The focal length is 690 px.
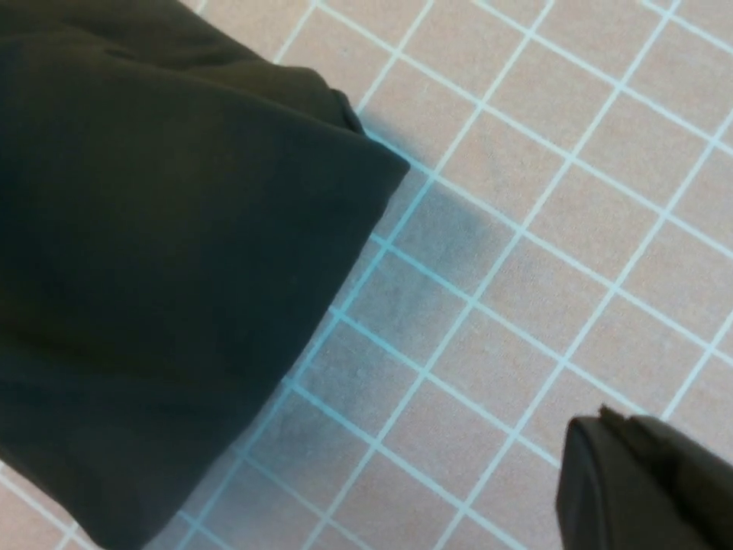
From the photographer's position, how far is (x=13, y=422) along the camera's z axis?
0.31 meters

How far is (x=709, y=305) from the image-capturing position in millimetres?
306

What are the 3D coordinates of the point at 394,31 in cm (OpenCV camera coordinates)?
(1.3, -11.7, 33.5)

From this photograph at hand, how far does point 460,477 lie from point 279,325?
10.6 centimetres

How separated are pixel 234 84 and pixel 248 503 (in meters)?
0.19

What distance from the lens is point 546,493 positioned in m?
0.30

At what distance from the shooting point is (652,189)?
314 mm

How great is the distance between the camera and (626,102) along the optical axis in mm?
320

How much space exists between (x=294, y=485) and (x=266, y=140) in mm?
157

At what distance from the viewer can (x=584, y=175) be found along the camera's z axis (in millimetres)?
318

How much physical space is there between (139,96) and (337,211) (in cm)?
10.3

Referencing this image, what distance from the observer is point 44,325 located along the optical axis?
31.2cm

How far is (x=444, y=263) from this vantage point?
32.1cm

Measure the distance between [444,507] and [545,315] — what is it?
0.10 m

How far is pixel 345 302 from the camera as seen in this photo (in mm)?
325

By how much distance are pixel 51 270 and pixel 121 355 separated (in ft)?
0.17

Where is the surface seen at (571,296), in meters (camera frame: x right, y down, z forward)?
(0.092, 0.010, 0.313)

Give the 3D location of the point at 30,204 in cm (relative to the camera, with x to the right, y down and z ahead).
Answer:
(-15.3, -3.2, 31.7)
